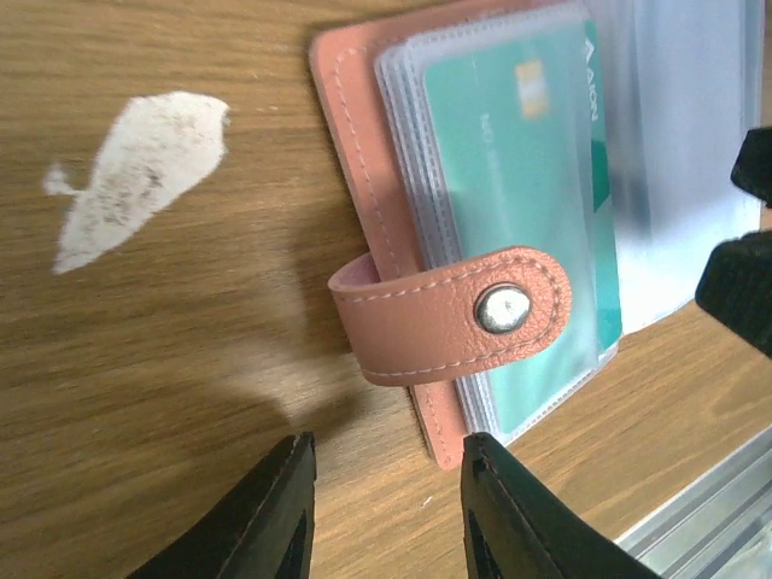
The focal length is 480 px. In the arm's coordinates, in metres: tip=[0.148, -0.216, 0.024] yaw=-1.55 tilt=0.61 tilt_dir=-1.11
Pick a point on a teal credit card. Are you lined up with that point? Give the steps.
Teal credit card: pixel (521, 144)
Where the gripper would land, going straight down: (350, 432)
Offset right in the image ≈ 0.035 m
Offset up in the image ≈ 0.063 m
Image right, in the arm's axes = (cos(yaw), sin(yaw)) = (cos(-1.55), sin(-1.55)) = (0.021, -1.000)
Image up, in the arm's axes = (-sin(yaw), cos(yaw)) = (1.000, 0.021)
Move = offset right × image right + offset up × image up = 0.035 × (0.021, -1.000) + 0.063 × (1.000, 0.021) = (0.064, -0.034) m
Goal = tip + move = (0.148, -0.216) + (0.064, -0.034) = (0.212, -0.250) m
Distance to move = √(0.064² + (-0.034)²) = 0.072 m
Lined up (within 0.02 m)? 0.072 ≥ 0.02, so no
